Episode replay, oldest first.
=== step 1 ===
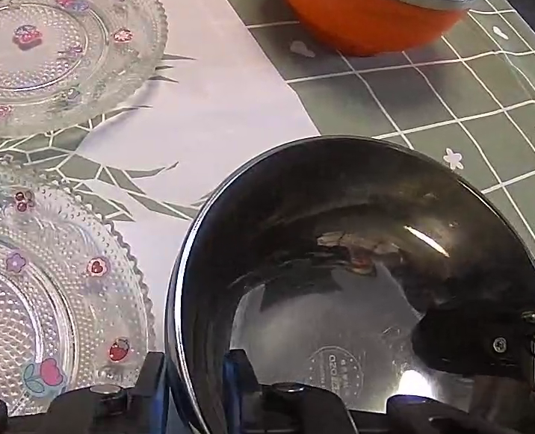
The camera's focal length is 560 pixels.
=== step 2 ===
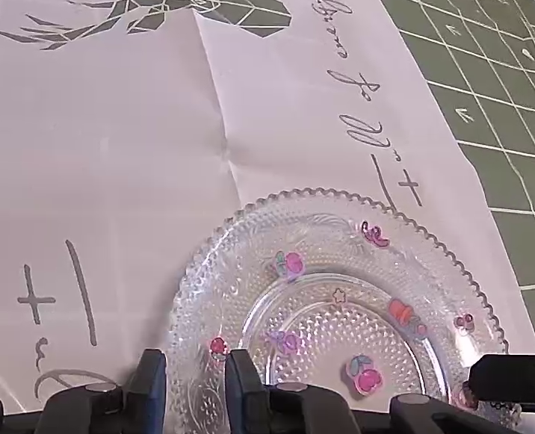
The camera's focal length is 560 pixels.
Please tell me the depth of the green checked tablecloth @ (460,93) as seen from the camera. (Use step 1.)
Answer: 33.4 cm
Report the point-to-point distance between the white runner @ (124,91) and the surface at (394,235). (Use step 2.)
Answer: 12.7 cm
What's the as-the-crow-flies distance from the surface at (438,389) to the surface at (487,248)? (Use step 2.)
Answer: 9.5 cm
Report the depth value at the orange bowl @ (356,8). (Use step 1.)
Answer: 26.8 cm
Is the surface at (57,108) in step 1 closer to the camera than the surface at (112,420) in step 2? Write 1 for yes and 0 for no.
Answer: 0
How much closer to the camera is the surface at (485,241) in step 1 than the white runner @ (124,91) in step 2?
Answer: 3.7 cm
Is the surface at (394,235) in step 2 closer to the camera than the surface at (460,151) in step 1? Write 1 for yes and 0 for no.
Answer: 1
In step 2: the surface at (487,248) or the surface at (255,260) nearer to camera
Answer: The surface at (255,260)
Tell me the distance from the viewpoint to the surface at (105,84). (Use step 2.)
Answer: 21.7 cm
